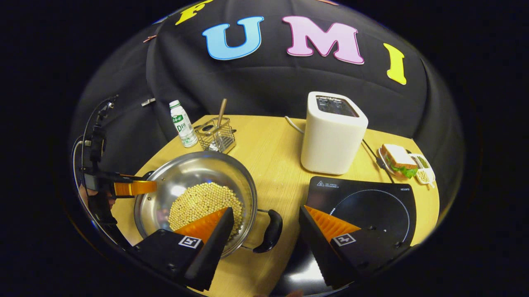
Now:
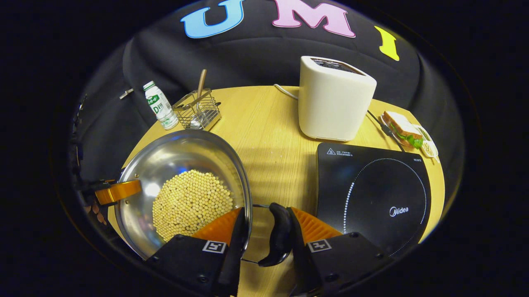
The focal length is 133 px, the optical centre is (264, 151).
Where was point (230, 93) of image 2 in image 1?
[245, 121]
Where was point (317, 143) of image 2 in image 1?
[312, 176]
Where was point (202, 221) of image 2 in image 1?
hidden
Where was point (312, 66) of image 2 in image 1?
[314, 111]
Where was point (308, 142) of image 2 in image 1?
[306, 174]
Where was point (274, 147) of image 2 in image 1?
[277, 175]
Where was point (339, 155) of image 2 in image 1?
[327, 187]
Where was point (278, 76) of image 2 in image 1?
[289, 106]
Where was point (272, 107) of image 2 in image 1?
[281, 139]
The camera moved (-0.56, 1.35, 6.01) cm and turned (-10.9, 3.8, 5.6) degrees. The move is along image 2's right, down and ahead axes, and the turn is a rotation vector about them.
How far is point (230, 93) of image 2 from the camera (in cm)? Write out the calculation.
In image 1: (245, 121)
Lens distortion: too large to triangulate
Estimated depth ≈ 45.8 cm
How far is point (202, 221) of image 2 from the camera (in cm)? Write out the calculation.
In image 1: hidden, so can't triangulate
Estimated depth ≈ 14.9 cm
